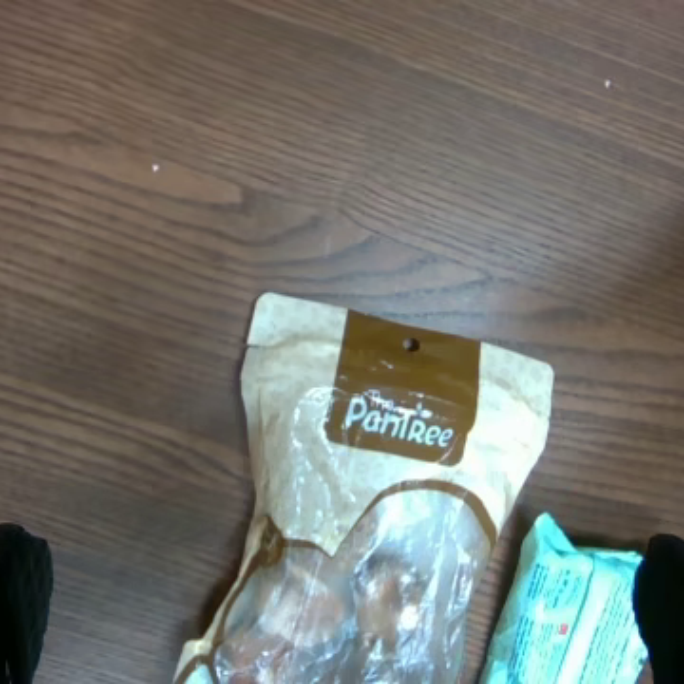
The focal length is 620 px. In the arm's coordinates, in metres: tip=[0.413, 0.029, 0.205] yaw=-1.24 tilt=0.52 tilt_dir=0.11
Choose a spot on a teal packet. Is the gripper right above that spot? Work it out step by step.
Teal packet: pixel (569, 643)
Going straight down, the gripper lands at: (284, 438)
Gap right in the picture ~ 0.134 m
Gap up in the picture ~ -0.097 m
Picture right, in the arm's axes = (cos(yaw), sin(yaw)) = (cos(-1.24), sin(-1.24)) = (0.325, -0.946)
Picture up, in the arm's axes = (-sin(yaw), cos(yaw)) = (0.946, 0.325)
Move = gap right * picture right + gap up * picture up = 0.134 * (0.325, -0.946) + (-0.097) * (0.946, 0.325) = (-0.048, -0.158) m
Goal = tip + move = (0.413, 0.029) + (-0.048, -0.158) = (0.365, -0.129) m
Distance to move = sqrt((-0.048)**2 + (-0.158)**2) = 0.165 m
Lined up (within 0.02 m)? 0.165 >= 0.02, so no
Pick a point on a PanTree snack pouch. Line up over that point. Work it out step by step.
PanTree snack pouch: pixel (399, 409)
Going straight down, the gripper lands at: (284, 438)
Gap right in the picture ~ 0.052 m
Gap up in the picture ~ 0.013 m
Picture right, in the arm's axes = (cos(yaw), sin(yaw)) = (cos(-1.24), sin(-1.24)) = (0.325, -0.946)
Picture up, in the arm's axes = (-sin(yaw), cos(yaw)) = (0.946, 0.325)
Move = gap right * picture right + gap up * picture up = 0.052 * (0.325, -0.946) + 0.013 * (0.946, 0.325) = (0.029, -0.045) m
Goal = tip + move = (0.413, 0.029) + (0.029, -0.045) = (0.442, -0.016) m
Distance to move = sqrt(0.029**2 + (-0.045)**2) = 0.054 m
Lined up already (within 0.02 m)? 0.054 >= 0.02, so no
